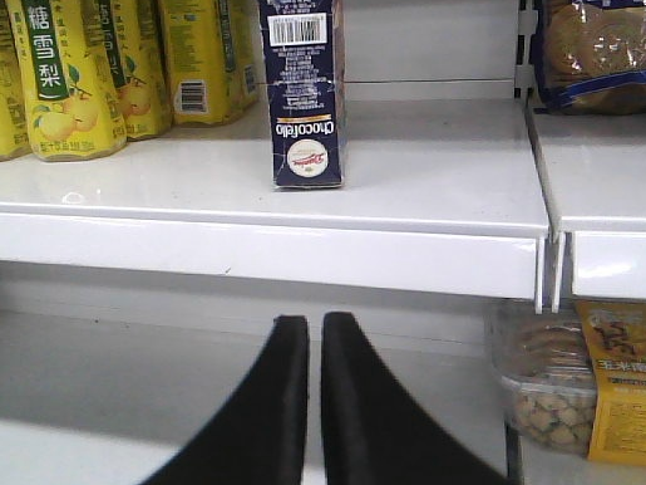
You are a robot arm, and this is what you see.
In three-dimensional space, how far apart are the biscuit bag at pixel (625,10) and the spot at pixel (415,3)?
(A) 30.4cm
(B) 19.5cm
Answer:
(B)
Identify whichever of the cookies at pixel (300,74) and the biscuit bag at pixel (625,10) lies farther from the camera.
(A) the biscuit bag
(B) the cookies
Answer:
(A)
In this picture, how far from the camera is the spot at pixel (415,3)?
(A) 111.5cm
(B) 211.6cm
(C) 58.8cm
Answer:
(C)
